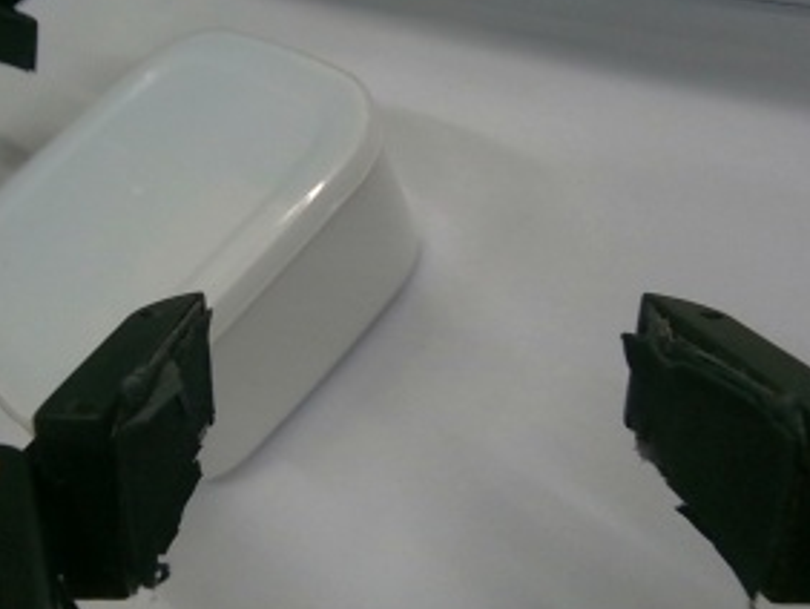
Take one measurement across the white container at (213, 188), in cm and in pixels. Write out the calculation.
Physical size ≈ 11.6 cm
Edge pixels: (66, 131), (316, 381)
Size in the image = √((316 − 66)² + (381 − 131)²) = 354 px
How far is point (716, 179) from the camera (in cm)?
19.3
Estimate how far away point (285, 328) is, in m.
0.175
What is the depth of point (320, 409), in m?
0.198
